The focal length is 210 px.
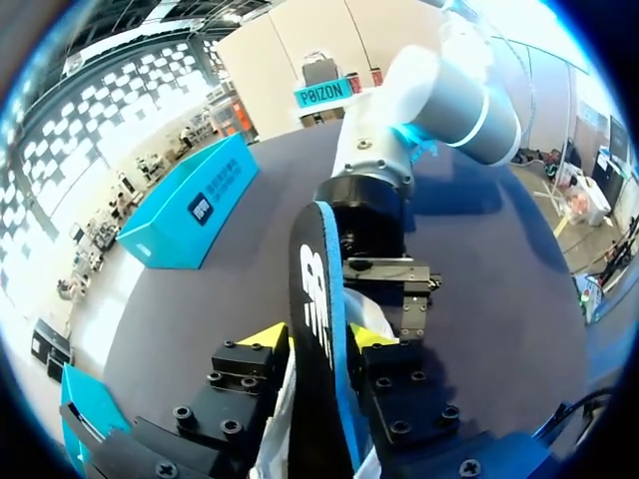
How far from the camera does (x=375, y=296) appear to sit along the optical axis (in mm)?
230

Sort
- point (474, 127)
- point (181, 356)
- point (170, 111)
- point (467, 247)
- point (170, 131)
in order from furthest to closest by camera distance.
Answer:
1. point (170, 131)
2. point (170, 111)
3. point (181, 356)
4. point (467, 247)
5. point (474, 127)

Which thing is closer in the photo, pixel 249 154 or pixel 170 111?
pixel 249 154

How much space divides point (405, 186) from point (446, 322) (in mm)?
152

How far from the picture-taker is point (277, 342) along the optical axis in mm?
93

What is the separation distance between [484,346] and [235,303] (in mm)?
329

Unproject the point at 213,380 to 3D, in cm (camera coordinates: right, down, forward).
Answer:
(-4.1, 5.3, 6.2)

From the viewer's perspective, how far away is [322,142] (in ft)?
1.925

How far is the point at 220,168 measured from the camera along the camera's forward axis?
443 mm

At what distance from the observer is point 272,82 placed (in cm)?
174.7

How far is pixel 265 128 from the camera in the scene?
226.1 centimetres

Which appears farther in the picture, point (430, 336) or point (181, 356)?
point (181, 356)

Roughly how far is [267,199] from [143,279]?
0.440 m

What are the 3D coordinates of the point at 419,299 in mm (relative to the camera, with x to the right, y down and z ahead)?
(82, 45, 152)

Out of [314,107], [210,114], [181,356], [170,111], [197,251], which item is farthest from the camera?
[170,111]

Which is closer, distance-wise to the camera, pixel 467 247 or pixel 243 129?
pixel 467 247

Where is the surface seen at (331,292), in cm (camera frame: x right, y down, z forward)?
(0.6, 2.0, 8.6)

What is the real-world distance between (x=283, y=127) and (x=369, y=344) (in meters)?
2.564

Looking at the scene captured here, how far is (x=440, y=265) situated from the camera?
0.736 feet

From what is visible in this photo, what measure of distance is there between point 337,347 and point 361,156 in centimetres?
18.1

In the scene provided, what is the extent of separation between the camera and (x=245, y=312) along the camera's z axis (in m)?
0.276

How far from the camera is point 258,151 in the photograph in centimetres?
75.1

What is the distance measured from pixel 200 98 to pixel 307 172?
726.1 cm
